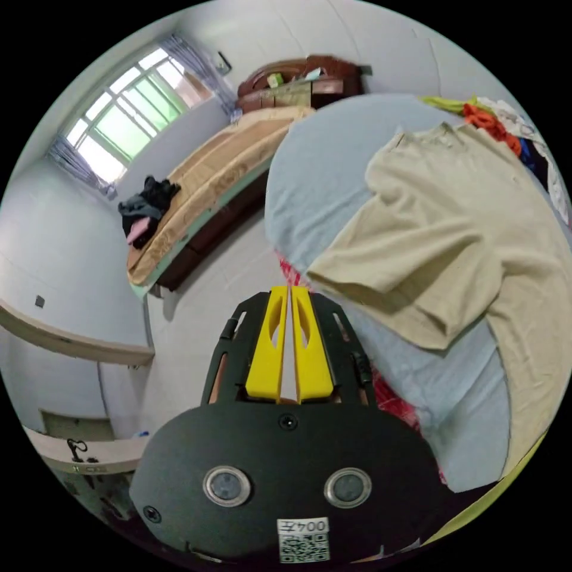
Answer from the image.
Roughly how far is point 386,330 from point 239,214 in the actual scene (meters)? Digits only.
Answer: 1.774
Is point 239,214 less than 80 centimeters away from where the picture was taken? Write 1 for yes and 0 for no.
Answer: 0
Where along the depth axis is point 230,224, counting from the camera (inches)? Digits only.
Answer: 64.5
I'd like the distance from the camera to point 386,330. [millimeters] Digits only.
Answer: 171
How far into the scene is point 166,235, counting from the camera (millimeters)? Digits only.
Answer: 1215
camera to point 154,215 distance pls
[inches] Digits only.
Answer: 48.8
